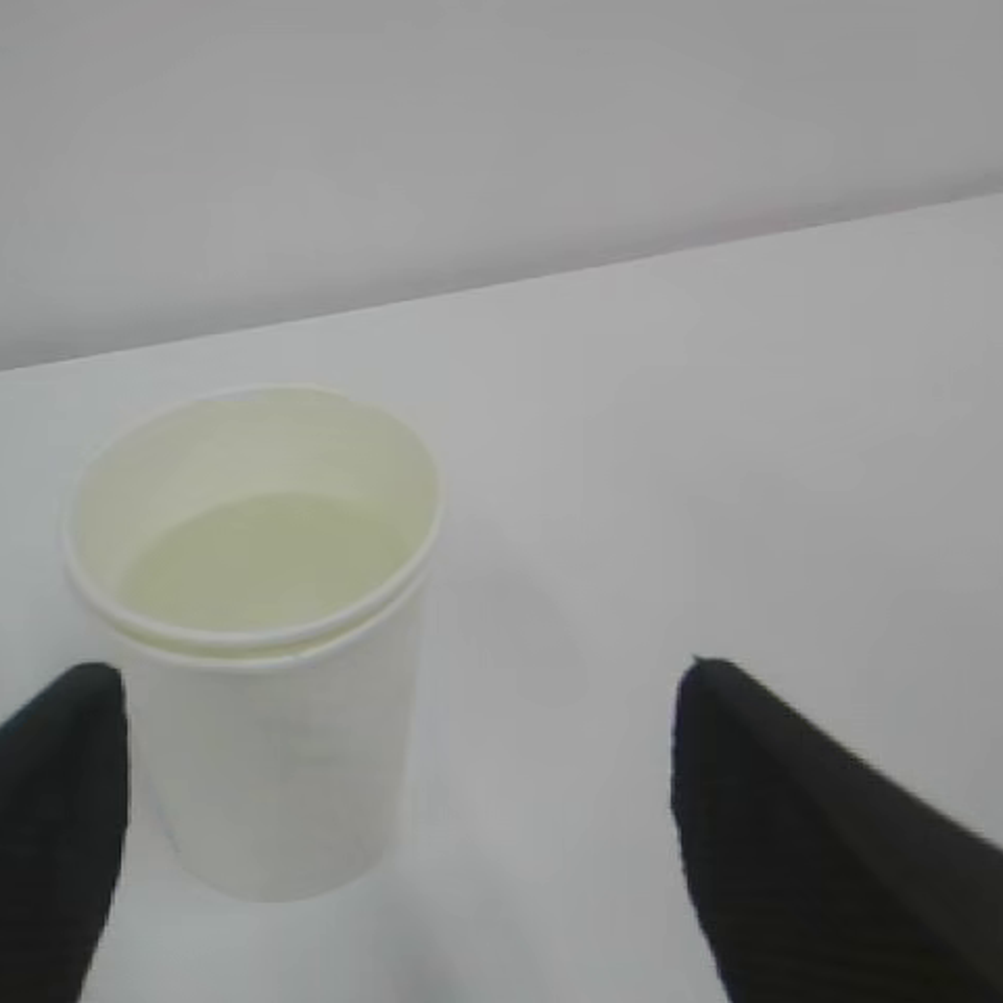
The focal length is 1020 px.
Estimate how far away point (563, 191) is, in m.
0.46
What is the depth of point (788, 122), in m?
0.48
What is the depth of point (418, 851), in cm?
22.6
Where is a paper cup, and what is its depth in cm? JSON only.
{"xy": [253, 531], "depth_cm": 22.1}
